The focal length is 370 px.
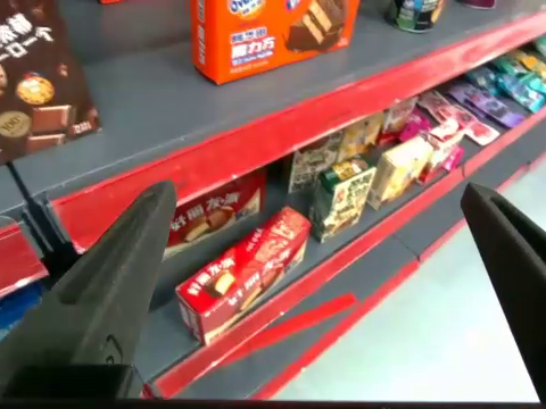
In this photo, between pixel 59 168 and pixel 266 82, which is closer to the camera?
pixel 59 168

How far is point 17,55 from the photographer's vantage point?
0.20m

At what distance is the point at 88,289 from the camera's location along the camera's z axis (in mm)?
80

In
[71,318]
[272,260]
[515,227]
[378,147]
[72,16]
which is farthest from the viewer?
[378,147]

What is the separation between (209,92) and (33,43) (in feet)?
0.40

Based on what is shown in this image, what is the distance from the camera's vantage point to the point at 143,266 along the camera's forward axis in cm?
9.7

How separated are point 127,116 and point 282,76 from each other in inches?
5.05

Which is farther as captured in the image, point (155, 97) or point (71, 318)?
point (155, 97)

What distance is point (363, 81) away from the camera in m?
0.33

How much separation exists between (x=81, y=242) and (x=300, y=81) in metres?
0.20

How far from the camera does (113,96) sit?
28.0 centimetres

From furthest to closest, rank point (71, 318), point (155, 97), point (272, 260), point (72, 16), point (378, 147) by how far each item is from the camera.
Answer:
point (378, 147) → point (272, 260) → point (72, 16) → point (155, 97) → point (71, 318)

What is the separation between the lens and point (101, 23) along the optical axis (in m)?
0.35

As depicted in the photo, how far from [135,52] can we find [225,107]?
10.8cm

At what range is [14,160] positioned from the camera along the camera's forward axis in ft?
0.76

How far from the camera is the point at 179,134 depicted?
0.26 metres

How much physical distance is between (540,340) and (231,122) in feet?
0.75

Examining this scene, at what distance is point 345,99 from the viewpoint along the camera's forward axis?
0.33 meters

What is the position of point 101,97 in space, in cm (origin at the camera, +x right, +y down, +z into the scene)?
(-12.4, -7.8, 27.8)

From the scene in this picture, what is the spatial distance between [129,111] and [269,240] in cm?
30.0

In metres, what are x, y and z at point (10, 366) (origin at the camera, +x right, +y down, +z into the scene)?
(-0.043, 0.027, 0.064)

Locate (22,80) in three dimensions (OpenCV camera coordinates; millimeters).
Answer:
(-133, -66, 205)

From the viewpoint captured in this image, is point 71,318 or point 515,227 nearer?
point 71,318
